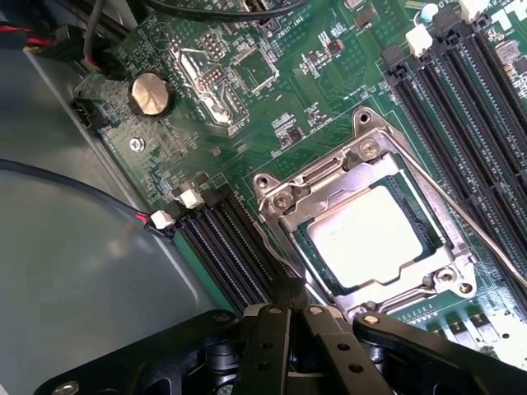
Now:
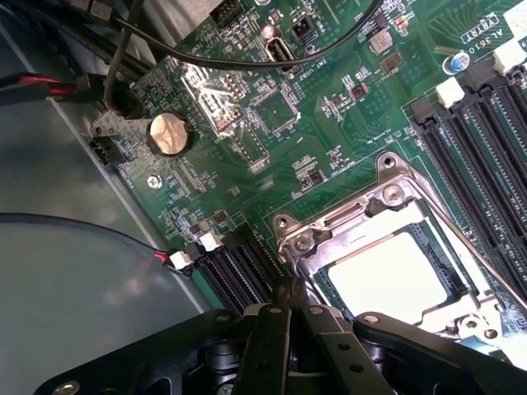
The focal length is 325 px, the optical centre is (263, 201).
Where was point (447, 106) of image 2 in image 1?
[417, 54]
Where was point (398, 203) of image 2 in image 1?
[374, 156]
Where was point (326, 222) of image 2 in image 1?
[305, 178]
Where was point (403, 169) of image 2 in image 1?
[379, 123]
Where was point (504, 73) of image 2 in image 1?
[470, 21]
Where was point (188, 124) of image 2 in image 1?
[170, 84]
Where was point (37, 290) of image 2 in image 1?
[13, 232]
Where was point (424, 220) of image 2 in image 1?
[399, 172]
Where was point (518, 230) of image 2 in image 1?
[489, 181]
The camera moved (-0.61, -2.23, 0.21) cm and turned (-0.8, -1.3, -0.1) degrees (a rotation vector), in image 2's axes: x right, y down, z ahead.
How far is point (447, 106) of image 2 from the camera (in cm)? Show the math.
Match in image 1: (417, 54)
Lens distortion: small
Without the rotation = (417, 54) rotated by (0.8, 1.3, 0.1) degrees = (427, 47)
Disparity in y = 47 − 106 = -59 px
Pixels from centre = 47 − 201 = -154 px
Depth = (focal length × move down − pixels from centre × move ahead) / disparity = (325 × (-2.23) − (-154) × 0.21) / (-59) = (-724.75 − (-32.34)) / (-59) = -692.41 / (-59) = 11.7 cm
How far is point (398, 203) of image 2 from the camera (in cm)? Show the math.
Match in image 1: (374, 156)
Lens distortion: small
Without the rotation = (374, 156) rotated by (0.8, 1.3, 0.1) degrees = (383, 151)
Disparity in y = 151 − 203 = -52 px
Pixels from centre = 151 − 201 = -50 px
Depth = (focal length × move down − pixels from centre × move ahead) / disparity = (325 × (-2.23) − (-50) × 0.21) / (-52) = (-724.75 − (-10.5)) / (-52) = -714.25 / (-52) = 13.7 cm
